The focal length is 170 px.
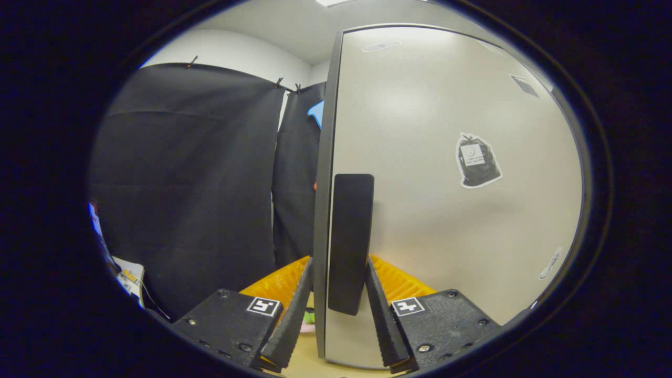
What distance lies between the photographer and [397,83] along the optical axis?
0.143 metres

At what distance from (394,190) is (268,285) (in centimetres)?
13.1

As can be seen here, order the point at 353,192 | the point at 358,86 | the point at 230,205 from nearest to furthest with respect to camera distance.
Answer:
the point at 353,192, the point at 358,86, the point at 230,205

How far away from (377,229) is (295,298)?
9.8 centimetres

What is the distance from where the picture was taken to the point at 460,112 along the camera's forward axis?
11.0 cm

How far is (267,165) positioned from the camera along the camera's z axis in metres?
0.823

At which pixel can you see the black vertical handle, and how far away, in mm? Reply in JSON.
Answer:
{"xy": [350, 237], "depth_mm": 121}

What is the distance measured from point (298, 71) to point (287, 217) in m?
1.710

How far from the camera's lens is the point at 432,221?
0.125m

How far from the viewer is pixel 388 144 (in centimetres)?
14.7

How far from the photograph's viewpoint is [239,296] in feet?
0.197

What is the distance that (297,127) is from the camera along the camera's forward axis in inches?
33.73

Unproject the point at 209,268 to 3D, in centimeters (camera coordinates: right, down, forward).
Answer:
(-63.4, 42.6, 57.4)

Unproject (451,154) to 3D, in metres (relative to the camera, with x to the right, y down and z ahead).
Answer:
(0.098, -0.038, 0.117)

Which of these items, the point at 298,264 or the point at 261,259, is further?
the point at 261,259

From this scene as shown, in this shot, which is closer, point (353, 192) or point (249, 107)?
point (353, 192)

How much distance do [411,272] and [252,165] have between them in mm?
821

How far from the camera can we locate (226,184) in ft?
2.147
